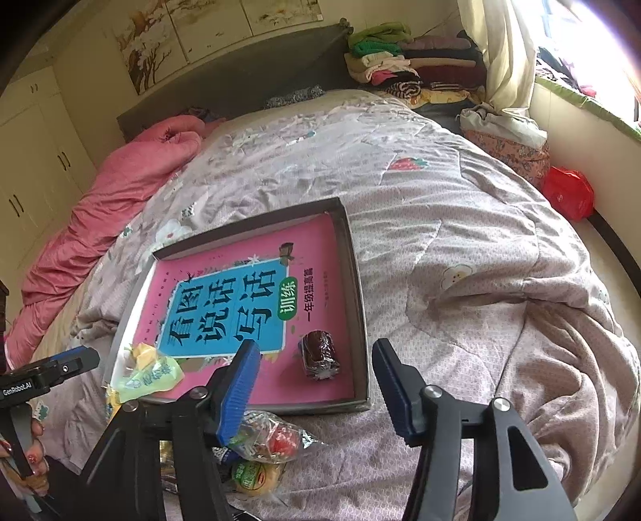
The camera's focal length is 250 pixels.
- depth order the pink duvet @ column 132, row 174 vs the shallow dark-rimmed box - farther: the pink duvet
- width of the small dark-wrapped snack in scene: 2.4 centimeters
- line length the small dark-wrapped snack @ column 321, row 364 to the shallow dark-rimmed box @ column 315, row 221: 18.3 centimeters
